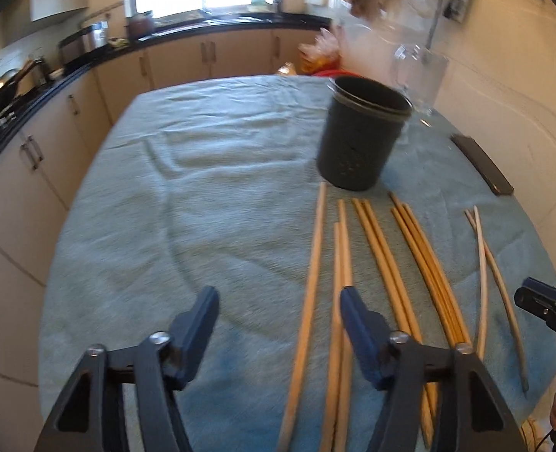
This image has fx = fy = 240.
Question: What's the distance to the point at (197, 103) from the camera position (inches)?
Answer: roughly 13.9 in

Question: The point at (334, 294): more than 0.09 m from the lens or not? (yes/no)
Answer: yes

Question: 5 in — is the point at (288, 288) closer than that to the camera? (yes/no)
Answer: no

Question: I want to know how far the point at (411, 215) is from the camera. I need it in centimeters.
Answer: roughly 22.1 cm

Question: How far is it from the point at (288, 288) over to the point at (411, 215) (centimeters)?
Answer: roughly 15.3 cm

